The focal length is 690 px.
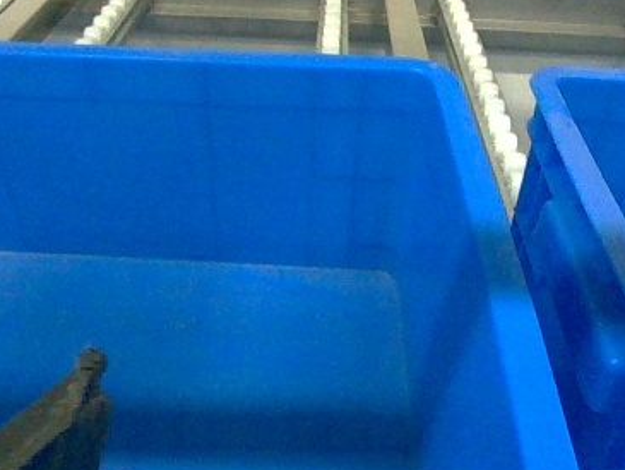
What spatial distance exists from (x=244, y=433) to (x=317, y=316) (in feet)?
0.320

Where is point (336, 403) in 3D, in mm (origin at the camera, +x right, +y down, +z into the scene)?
(14, 100, 406)

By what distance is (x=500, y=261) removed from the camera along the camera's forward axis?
0.911 ft

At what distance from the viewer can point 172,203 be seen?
459 millimetres

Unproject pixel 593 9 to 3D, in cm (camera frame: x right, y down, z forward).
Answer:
(41.4, -33.2, 100.9)

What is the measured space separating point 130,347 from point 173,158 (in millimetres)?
123

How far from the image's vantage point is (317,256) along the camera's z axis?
0.482 meters

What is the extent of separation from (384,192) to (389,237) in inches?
1.44

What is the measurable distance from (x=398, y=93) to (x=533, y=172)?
0.304ft

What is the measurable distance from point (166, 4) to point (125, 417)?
0.773 m

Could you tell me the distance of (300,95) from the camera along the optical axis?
40.6 cm

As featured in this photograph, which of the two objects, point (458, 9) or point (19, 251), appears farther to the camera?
point (458, 9)

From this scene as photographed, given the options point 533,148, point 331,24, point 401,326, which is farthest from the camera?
point 331,24

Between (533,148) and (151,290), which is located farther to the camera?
(151,290)

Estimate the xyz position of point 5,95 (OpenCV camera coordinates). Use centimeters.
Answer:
(-18.6, -8.4, 41.3)

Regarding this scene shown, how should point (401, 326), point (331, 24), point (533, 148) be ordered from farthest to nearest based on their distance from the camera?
point (331, 24) > point (401, 326) > point (533, 148)

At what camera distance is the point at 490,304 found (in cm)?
26.0

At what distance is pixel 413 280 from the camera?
0.427m

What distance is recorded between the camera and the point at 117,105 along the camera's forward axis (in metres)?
0.414

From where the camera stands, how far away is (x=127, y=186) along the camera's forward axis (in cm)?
45.1

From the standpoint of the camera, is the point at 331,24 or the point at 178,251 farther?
the point at 331,24

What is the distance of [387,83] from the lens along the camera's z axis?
40.0cm

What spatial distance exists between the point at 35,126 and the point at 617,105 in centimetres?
35.7
